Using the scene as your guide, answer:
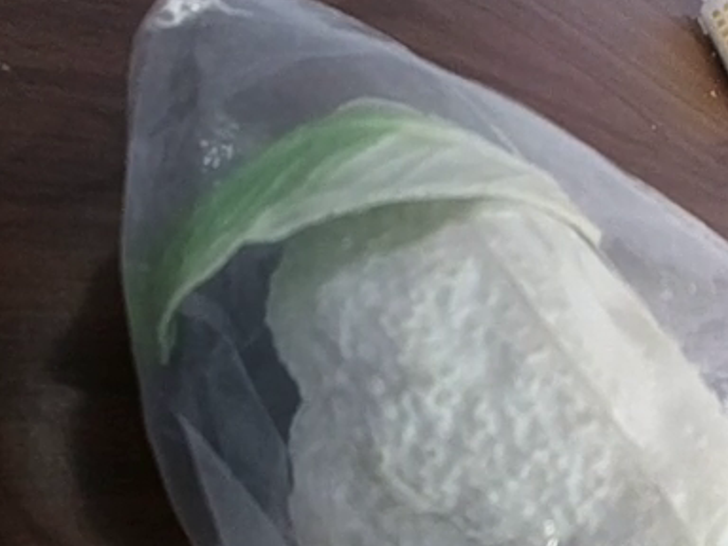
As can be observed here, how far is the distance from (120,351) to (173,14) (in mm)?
88

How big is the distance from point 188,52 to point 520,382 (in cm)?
11.5

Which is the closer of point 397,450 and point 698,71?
point 397,450

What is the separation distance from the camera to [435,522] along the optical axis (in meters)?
0.08

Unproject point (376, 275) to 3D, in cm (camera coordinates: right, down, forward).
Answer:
(0.2, 0.0, 8.5)

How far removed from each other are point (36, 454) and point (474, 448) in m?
0.08

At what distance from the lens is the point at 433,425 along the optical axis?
78 mm

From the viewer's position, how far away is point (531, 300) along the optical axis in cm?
8.0

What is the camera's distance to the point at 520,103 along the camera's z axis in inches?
9.76

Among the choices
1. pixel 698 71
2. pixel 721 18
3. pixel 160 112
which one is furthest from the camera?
pixel 721 18

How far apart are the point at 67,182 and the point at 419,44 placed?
0.14 meters

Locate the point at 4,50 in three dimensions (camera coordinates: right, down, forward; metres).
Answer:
(-0.082, -0.053, 0.126)

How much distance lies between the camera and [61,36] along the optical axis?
13.6cm

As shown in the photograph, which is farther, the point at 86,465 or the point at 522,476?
the point at 86,465

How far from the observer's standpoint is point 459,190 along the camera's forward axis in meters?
0.09

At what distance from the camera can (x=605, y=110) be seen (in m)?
0.30

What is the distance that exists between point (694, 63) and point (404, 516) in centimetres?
49.4

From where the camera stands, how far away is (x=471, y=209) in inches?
3.35

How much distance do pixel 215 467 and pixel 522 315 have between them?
0.218 ft

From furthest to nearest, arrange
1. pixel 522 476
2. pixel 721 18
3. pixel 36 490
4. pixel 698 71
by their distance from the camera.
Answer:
pixel 721 18 > pixel 698 71 > pixel 36 490 > pixel 522 476

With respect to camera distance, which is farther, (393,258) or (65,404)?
(65,404)

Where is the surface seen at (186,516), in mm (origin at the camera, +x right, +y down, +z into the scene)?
(-36, 48, 117)

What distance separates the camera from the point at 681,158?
35.0cm
